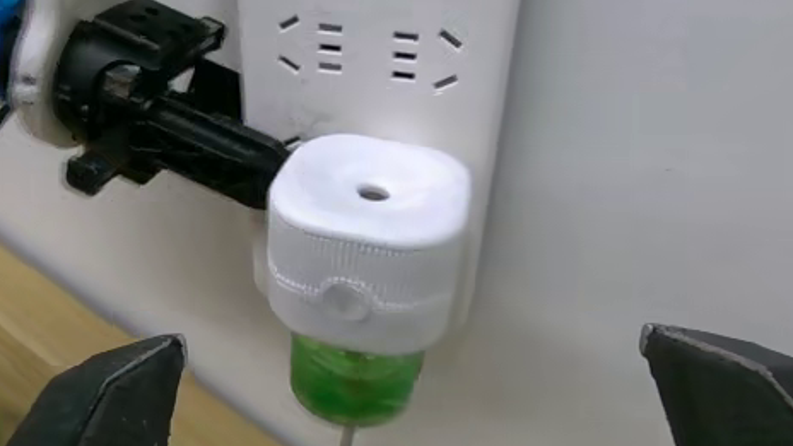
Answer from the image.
The real width of the white cap at pixel (x=368, y=214) is roughly 0.055 meters.
